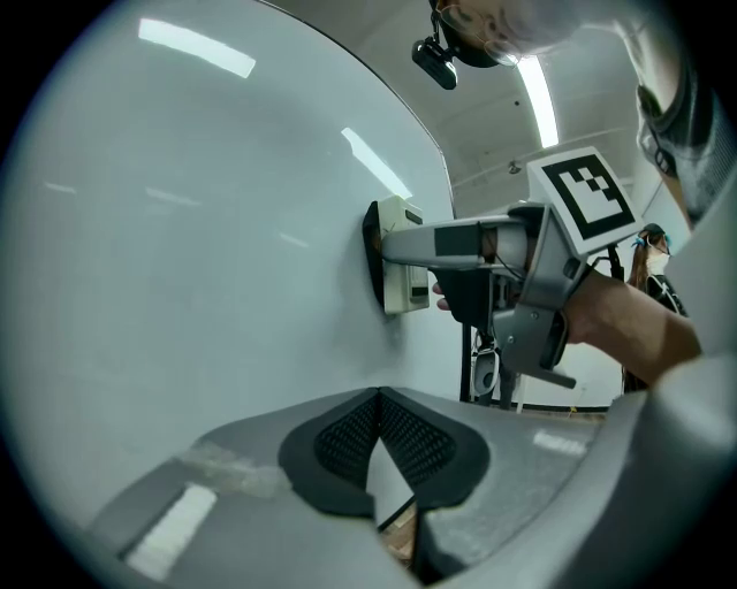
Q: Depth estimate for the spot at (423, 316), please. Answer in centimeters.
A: roughly 23.3 cm
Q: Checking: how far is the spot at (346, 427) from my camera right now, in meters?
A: roughly 0.069 m
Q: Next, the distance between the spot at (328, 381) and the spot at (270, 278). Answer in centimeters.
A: roughly 8.9 cm
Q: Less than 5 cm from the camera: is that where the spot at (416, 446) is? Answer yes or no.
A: no
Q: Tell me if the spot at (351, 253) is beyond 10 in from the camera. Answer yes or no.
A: no
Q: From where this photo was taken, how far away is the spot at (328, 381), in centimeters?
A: roughly 12.7 cm
